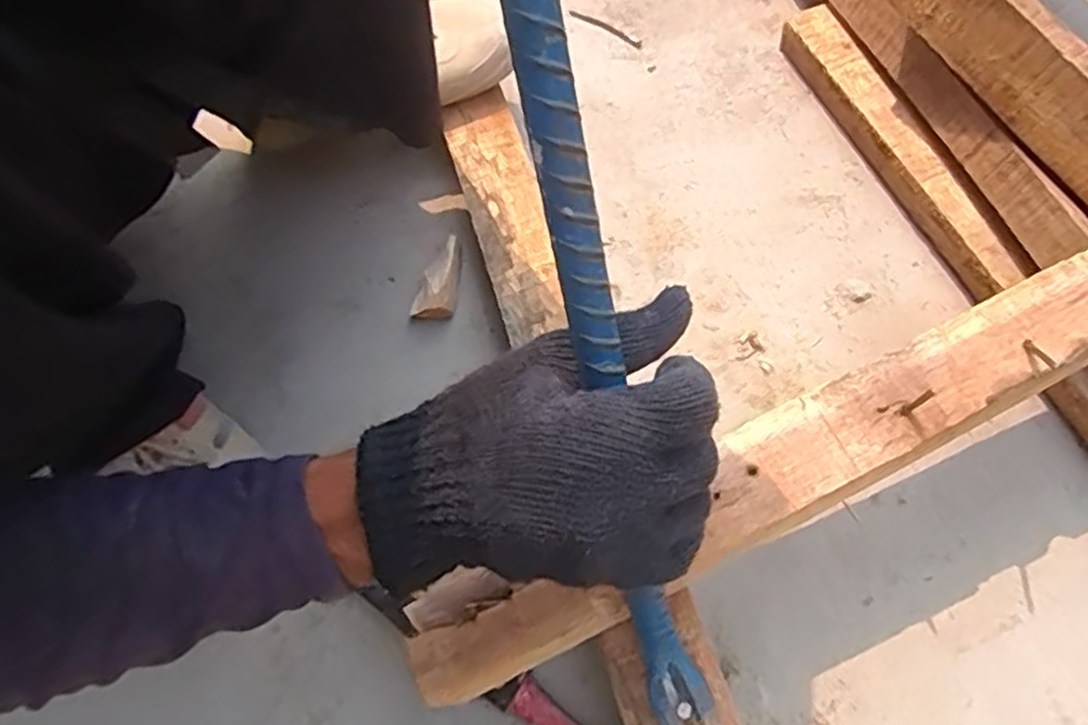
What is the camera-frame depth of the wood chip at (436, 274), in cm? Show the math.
Edge pixels: (457, 234), (428, 321)
Actual size parallel to the image plane ≈ 6.8 cm
Apparent size = √((457 - 428)² + (321 - 234)²) = 92 px
Focal length ≈ 720 px
Depth = focal length × actual size / apparent size = 720 × 6.8 / 92 = 53.2 cm
